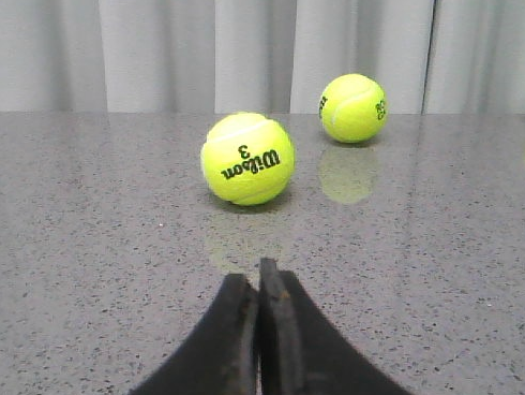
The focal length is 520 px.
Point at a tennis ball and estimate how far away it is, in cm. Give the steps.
Pixel: (248, 151)
Edges: (205, 142), (291, 175)
Apparent size = sqrt((291 - 205)^2 + (175 - 142)^2) = 92 px
Real size: about 6.9 cm
Depth = focal length * real size / apparent size = 520 * 6.9 / 92 = 39.0 cm
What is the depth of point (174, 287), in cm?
30.4
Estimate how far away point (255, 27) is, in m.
0.637
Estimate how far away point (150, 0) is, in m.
0.631
